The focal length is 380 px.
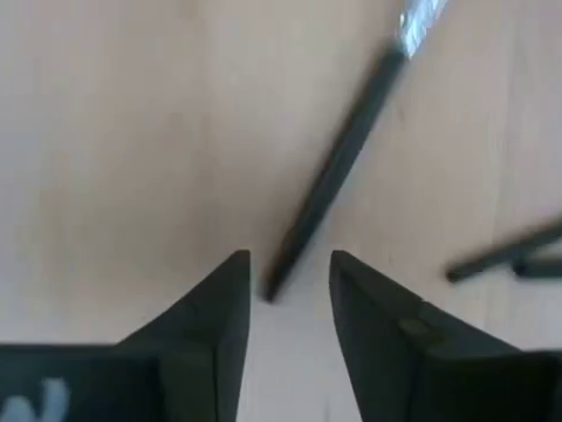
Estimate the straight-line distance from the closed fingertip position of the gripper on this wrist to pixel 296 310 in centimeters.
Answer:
1.7

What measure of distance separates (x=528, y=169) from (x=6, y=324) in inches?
6.68

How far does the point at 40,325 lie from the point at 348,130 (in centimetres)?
10.5

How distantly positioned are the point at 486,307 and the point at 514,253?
21mm

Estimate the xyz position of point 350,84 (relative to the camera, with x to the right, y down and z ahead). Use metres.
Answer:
(0.020, -0.037, 0.113)

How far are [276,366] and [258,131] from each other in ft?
0.24

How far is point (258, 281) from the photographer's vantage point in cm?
11.7

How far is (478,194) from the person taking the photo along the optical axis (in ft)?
0.43

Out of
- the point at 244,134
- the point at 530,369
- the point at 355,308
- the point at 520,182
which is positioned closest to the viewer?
the point at 530,369

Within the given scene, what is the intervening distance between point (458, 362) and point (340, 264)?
0.04 m

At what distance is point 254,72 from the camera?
10.6 cm

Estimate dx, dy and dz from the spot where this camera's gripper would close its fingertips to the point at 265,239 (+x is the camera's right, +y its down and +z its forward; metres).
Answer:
(-0.008, -0.011, 0.006)

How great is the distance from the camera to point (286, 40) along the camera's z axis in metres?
0.11

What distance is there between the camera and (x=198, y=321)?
0.07 meters

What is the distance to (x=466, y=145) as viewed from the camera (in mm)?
126

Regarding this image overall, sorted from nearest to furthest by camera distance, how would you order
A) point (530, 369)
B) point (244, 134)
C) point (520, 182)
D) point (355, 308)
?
point (530, 369)
point (355, 308)
point (244, 134)
point (520, 182)

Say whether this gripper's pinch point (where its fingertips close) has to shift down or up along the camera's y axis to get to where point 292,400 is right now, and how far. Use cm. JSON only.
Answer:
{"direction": "down", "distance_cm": 4.4}

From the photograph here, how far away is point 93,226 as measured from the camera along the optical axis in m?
0.10

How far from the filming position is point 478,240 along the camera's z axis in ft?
0.44

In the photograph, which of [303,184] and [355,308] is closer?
[355,308]

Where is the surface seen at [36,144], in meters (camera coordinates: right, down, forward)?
(-0.064, -0.017, 0.095)

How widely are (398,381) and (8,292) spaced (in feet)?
0.33

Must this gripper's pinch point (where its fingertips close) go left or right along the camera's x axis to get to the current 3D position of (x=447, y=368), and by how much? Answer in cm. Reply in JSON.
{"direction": "right", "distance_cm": 2.1}

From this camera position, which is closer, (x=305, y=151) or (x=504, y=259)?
(x=305, y=151)

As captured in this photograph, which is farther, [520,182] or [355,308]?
[520,182]

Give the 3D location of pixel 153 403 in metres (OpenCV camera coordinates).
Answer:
(-0.012, 0.018, 0.034)

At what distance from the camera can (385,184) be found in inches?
4.79
